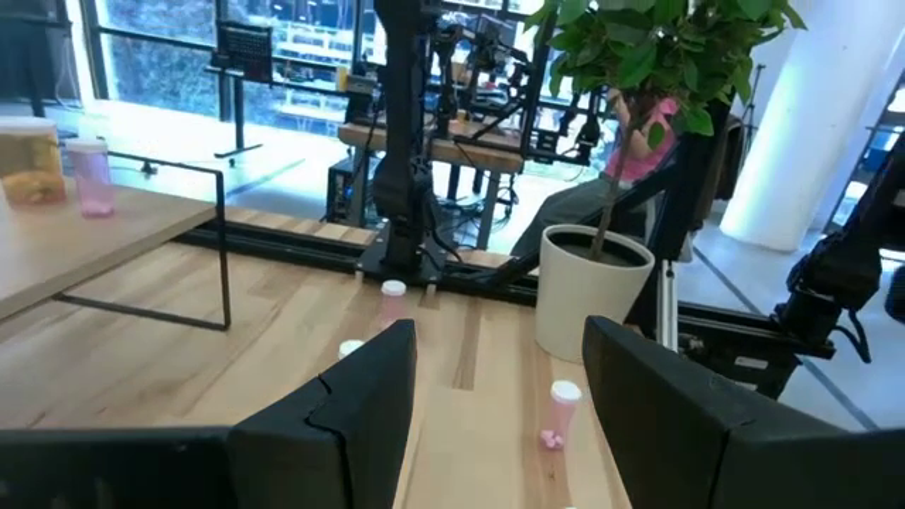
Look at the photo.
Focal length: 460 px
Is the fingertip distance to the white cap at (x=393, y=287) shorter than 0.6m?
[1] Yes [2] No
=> [1]
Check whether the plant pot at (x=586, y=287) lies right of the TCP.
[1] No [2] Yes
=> [2]
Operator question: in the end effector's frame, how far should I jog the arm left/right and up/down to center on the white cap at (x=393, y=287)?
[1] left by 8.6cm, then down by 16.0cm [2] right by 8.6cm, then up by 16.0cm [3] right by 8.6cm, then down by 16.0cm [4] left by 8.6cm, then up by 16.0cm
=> [1]
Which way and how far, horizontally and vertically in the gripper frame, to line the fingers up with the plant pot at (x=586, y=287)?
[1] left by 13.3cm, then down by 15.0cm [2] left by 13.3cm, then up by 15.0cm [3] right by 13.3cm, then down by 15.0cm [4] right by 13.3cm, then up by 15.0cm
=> [3]
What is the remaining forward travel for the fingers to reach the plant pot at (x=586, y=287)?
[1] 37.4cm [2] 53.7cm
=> [1]
